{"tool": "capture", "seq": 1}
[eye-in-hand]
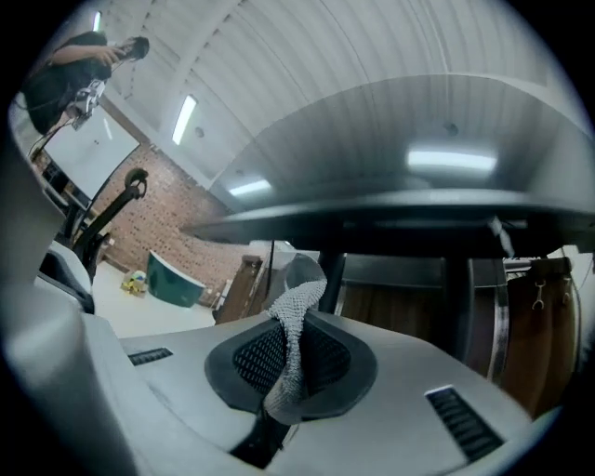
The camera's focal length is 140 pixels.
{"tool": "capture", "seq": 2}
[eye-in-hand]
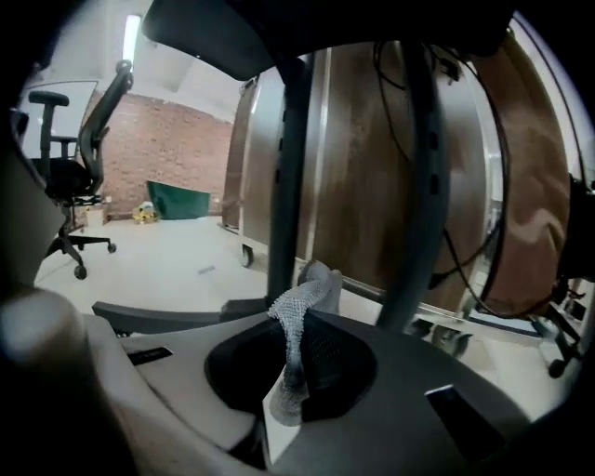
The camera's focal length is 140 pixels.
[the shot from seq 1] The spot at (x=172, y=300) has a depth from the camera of 2.072 m.
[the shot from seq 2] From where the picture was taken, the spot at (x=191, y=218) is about 2.574 m away.
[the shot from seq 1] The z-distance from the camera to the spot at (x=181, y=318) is 1.739 m.
